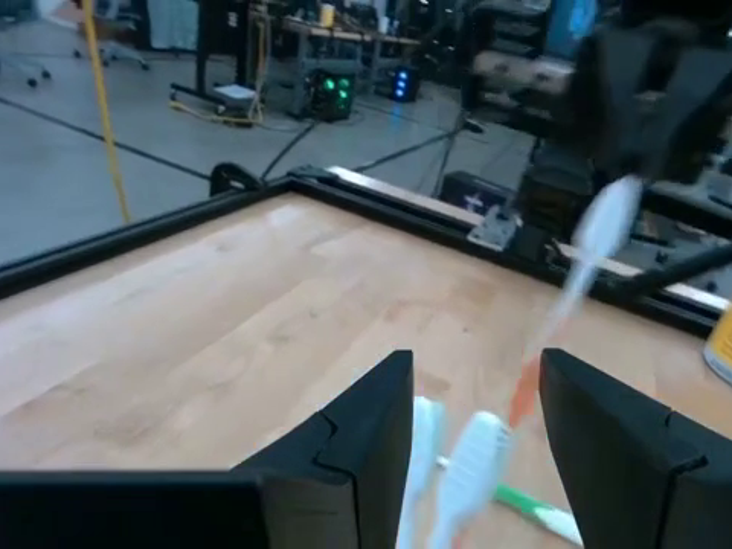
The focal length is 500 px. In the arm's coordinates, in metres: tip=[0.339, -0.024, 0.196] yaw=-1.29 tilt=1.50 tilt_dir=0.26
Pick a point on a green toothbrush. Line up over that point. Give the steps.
Green toothbrush: pixel (551, 517)
Where the gripper would land: below the image
Error right in the image ≈ 0.122 m
Error up in the image ≈ 0.140 m
Image right, in the arm's axes = (cos(yaw), sin(yaw)) = (cos(-1.29), sin(-1.29)) = (0.277, -0.961)
Image up, in the arm's axes = (-sin(yaw), cos(yaw)) = (0.961, 0.277)
Move = error right * image right + error up * image up = 0.122 * (0.277, -0.961) + 0.140 * (0.961, 0.277) = (0.168, -0.078) m
Goal = tip + move = (0.339, -0.024) + (0.168, -0.078) = (0.507, -0.102) m
Length of the move = sqrt(0.168^2 + (-0.078)^2) = 0.185 m
Lined up to begin with (within 0.02 m)? 0.185 >= 0.02, so no
